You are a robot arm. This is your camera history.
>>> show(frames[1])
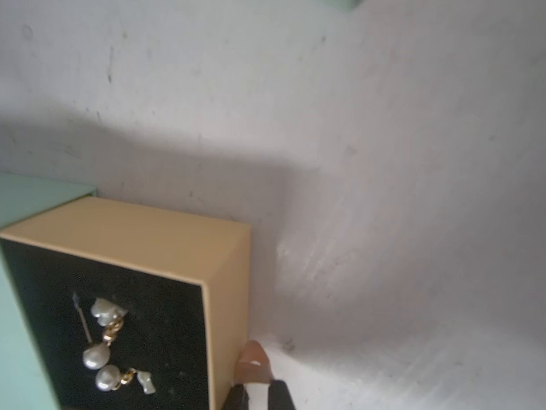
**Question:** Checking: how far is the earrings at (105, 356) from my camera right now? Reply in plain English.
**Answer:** Roughly 4.0 inches from the viewpoint.

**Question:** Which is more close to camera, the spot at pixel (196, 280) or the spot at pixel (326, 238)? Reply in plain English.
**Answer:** The spot at pixel (196, 280) is in front.

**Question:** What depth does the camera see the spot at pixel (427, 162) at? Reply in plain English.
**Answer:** 3.0 inches.

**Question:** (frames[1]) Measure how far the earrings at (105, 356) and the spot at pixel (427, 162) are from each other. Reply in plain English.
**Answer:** ~4.7 inches

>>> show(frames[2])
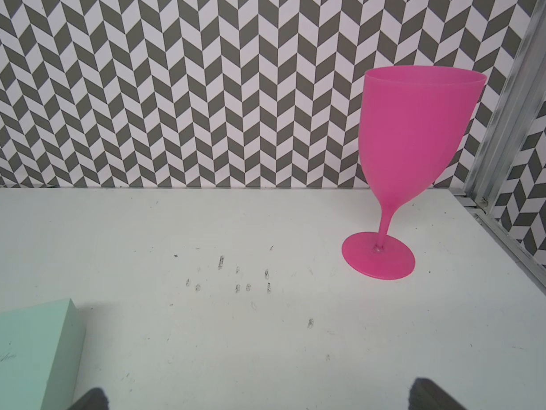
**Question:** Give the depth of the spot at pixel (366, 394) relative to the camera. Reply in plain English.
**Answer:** The camera is 9.3 inches from the spot at pixel (366, 394).

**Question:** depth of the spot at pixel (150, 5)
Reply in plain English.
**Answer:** The depth is 15.2 inches.

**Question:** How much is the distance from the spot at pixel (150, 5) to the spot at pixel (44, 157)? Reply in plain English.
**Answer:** roughly 11.7 inches

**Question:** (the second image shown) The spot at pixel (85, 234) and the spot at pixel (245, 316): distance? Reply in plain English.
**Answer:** I get 10.0 inches.

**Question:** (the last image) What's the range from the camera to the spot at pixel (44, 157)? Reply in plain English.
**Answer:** It's roughly 18.3 inches from the lens.

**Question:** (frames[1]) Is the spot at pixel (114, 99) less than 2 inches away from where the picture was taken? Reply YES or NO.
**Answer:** NO

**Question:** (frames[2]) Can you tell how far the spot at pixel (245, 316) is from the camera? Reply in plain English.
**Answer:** Somewhere near 11.2 inches.

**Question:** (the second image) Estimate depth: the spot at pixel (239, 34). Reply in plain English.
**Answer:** The spot at pixel (239, 34) sits about 16.3 inches away.

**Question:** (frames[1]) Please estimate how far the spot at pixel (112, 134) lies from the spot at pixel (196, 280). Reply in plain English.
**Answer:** Around 2.1 inches.

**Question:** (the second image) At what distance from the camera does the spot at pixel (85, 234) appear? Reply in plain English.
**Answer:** Roughly 14.7 inches from the viewpoint.

